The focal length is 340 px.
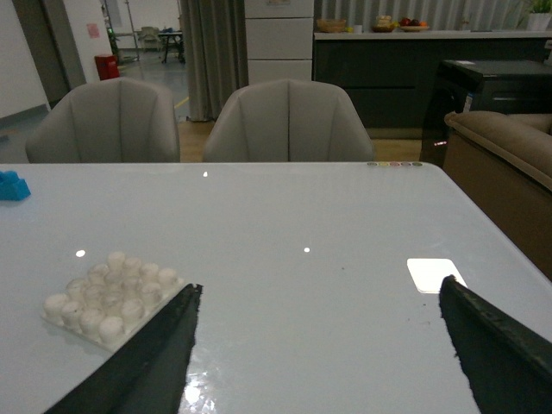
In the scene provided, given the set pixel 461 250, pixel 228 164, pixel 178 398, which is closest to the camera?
pixel 178 398

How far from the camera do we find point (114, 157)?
3.522ft

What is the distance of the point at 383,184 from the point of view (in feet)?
2.57

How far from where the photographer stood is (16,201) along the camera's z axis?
0.72 m

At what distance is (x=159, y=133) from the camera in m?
0.98

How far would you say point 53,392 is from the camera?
0.35m

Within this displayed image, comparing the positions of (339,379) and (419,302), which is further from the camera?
(419,302)

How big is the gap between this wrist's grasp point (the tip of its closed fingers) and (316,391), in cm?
30.5

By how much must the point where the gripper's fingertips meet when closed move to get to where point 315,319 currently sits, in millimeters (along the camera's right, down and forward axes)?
(42, 116, 337)

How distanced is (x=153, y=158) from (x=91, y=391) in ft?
3.29

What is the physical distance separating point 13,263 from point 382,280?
1.886ft

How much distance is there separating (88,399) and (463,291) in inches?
3.46

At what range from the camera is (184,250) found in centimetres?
57.0

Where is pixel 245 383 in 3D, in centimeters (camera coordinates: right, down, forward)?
(-3.3, 18.2, 36.1)

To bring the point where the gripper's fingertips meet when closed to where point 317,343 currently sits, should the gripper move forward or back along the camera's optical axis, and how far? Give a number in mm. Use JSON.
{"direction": "forward", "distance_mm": 306}

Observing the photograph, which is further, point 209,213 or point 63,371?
point 209,213

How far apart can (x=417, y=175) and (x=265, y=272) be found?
495 mm

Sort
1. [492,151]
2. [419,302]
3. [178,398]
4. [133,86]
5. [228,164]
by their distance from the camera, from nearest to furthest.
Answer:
[178,398] < [419,302] < [228,164] < [133,86] < [492,151]

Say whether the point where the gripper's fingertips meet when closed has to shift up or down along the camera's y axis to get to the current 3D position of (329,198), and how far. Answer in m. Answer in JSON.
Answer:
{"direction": "up", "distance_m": 0.049}

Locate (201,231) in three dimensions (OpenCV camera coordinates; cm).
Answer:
(-13.6, 3.7, 62.1)

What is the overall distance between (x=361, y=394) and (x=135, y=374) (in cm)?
34.6

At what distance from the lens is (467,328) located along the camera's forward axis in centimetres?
8.4

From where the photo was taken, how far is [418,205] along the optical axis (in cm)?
69.5

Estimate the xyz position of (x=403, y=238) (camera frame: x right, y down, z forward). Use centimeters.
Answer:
(22.0, 4.7, 59.5)

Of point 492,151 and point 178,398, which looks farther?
point 492,151

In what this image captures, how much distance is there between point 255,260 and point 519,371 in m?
0.48

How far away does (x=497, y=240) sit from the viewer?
0.59 metres
